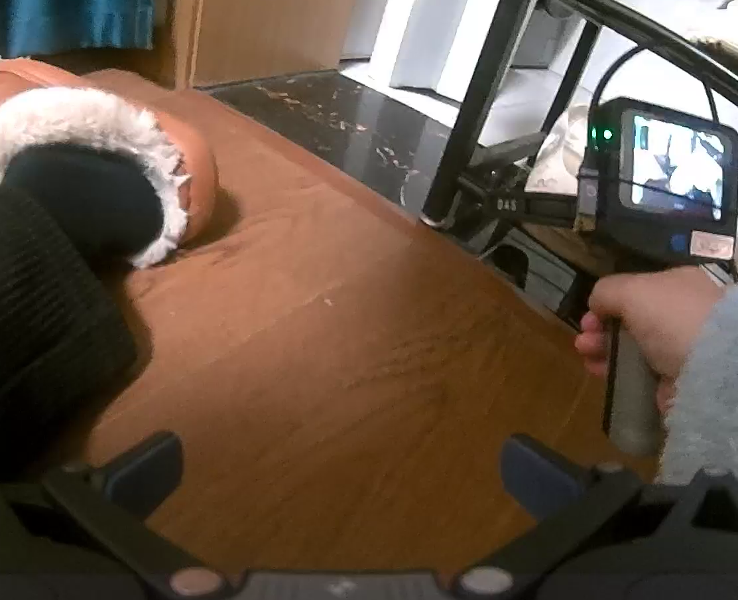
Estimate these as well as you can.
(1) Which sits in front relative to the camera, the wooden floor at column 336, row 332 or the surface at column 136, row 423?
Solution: surface at column 136, row 423
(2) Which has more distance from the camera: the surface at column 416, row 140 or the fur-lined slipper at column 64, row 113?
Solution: surface at column 416, row 140
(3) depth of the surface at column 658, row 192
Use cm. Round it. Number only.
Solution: 20
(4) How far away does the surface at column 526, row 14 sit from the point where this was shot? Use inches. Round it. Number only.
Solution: 13
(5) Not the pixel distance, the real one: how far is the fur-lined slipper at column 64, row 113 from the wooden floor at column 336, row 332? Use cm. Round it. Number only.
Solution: 23
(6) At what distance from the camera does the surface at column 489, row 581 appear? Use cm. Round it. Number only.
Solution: 6
